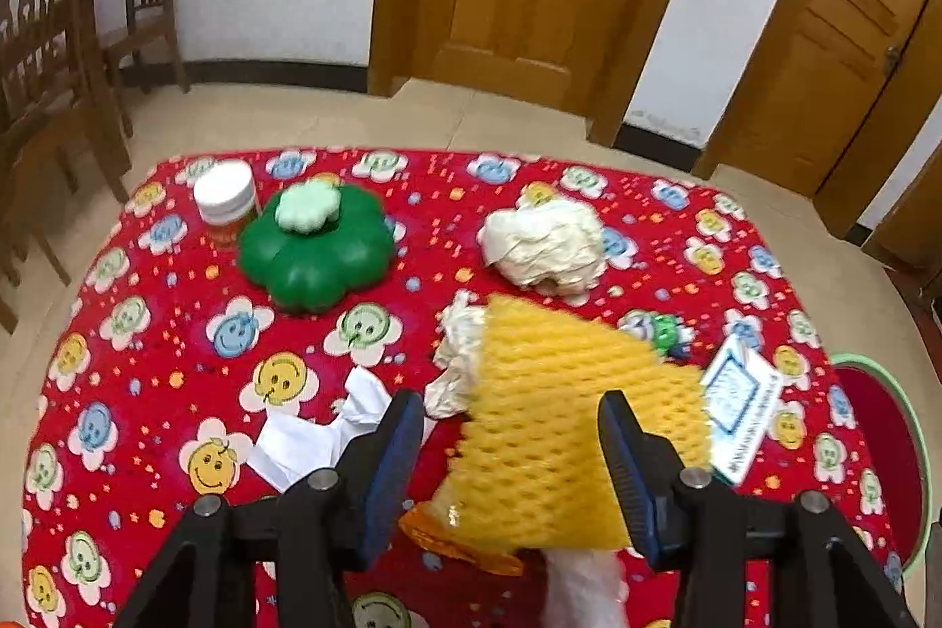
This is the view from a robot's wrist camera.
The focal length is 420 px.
- Seen by the camera, which item is not farther left, the white-lidded jar or the crumpled paper ball?
= the crumpled paper ball
- Does the crumpled paper ball sit sideways between the white tissue and the image's left edge?
= no
- Sweeping a ruler's edge bottom-to-top across the picture, which object does it meet first, the white tissue or the crumpled paper ball?
= the white tissue
- Which is safer from a crop that removes the top part of the photo, the white-lidded jar or the green-white wrapper?
= the green-white wrapper
- Suppose the green-white wrapper stays put and the white tissue is blown away from it. Would the white tissue drift to the right in the photo?
= no
